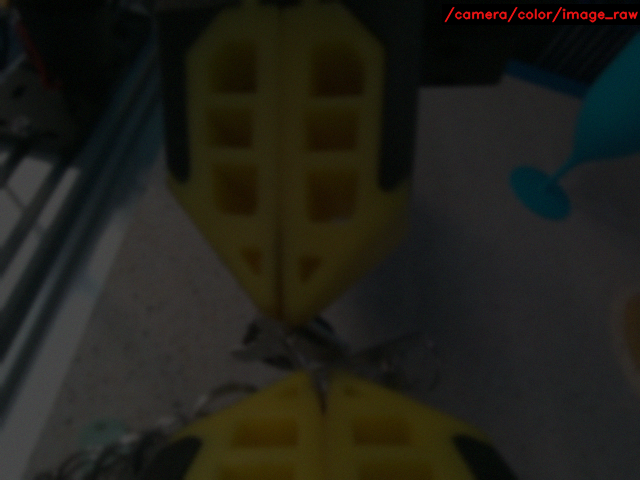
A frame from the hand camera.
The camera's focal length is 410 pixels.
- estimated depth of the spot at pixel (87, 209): 28.8 cm
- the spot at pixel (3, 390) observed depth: 21.2 cm
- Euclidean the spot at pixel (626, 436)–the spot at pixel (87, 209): 43.4 cm
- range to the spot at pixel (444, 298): 32.6 cm
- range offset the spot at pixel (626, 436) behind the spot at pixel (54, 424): 9.5 cm
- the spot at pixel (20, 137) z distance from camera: 28.8 cm
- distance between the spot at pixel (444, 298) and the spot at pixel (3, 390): 29.4 cm
